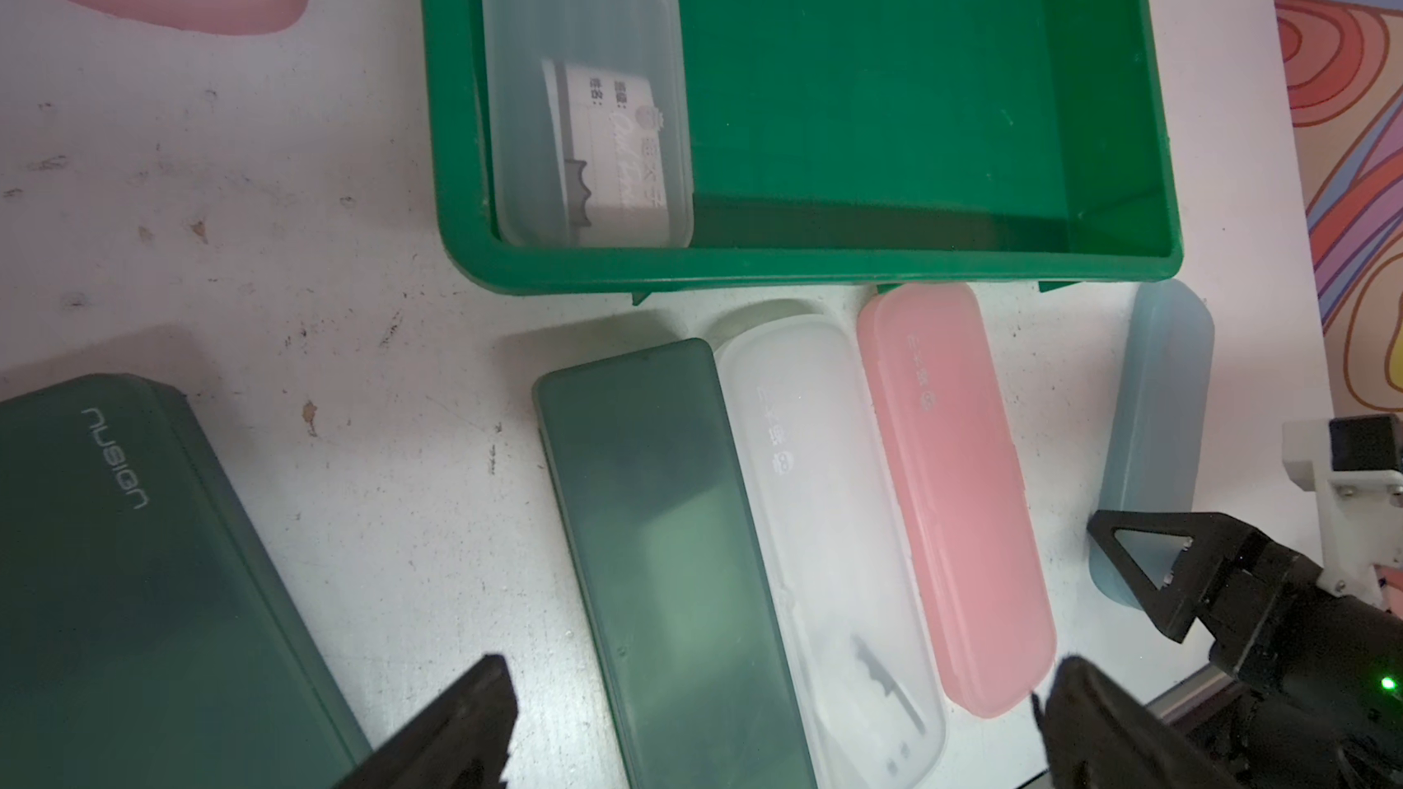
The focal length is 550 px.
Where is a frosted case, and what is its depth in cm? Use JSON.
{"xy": [827, 522], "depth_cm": 25.2}
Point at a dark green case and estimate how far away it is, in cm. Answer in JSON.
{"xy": [646, 474], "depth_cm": 20.9}
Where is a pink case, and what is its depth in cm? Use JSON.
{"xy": [920, 327], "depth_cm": 28.4}
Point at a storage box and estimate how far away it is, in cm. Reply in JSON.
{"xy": [893, 52], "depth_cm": 30.7}
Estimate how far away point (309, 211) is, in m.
0.185
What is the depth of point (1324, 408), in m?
0.524
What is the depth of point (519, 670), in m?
0.204
